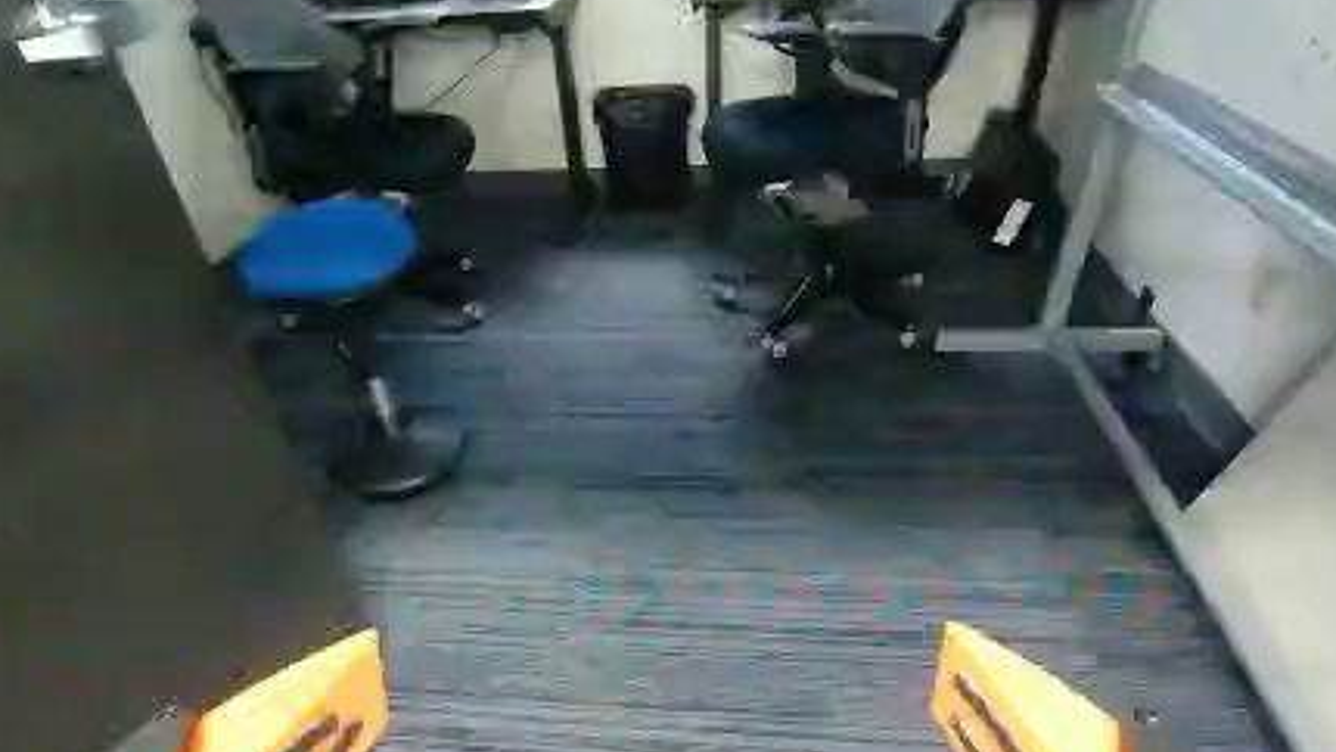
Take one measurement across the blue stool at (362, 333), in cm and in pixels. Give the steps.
Actual span ≈ 60.2 cm
Endpoints: (302, 207), (436, 487)
Apparent span = √((436 - 302)² + (487 - 207)²) = 310 px
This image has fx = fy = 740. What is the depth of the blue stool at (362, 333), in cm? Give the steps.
Distance from the camera = focal length × actual span / apparent span = 740 × 60.2 / 310 = 143.7 cm
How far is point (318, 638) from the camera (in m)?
1.010
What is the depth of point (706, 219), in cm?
276.5
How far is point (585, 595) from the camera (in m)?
1.374
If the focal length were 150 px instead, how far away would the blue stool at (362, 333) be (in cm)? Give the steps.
Distance from the camera = focal length × actual span / apparent span = 150 × 60.2 / 310 = 29.1 cm
